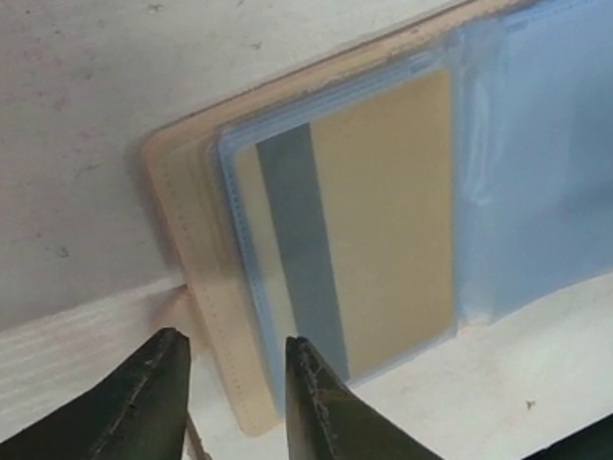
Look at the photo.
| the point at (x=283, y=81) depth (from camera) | 15.4 centimetres. |
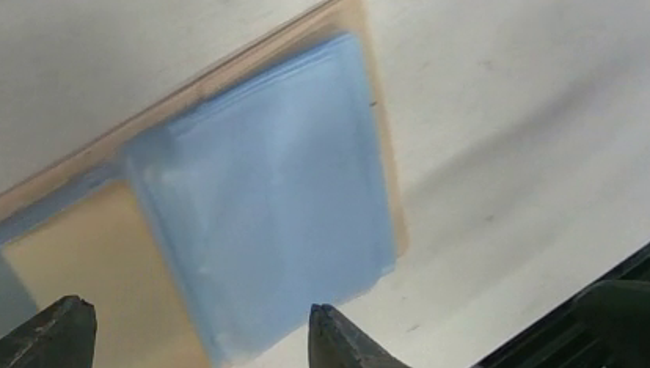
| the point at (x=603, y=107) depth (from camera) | 32.9 centimetres. |
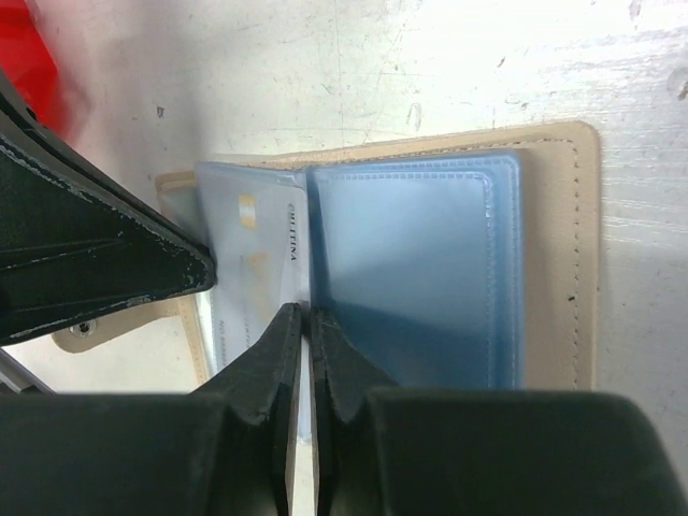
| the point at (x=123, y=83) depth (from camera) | 19.4 centimetres. |
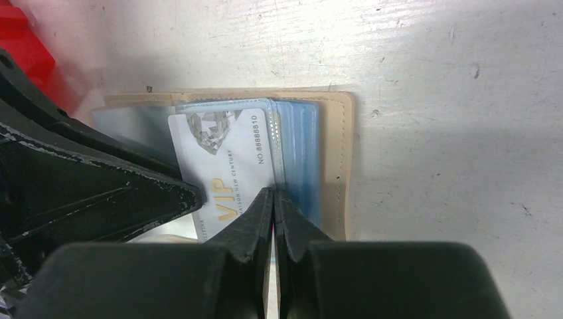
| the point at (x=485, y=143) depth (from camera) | 11.0 centimetres. |
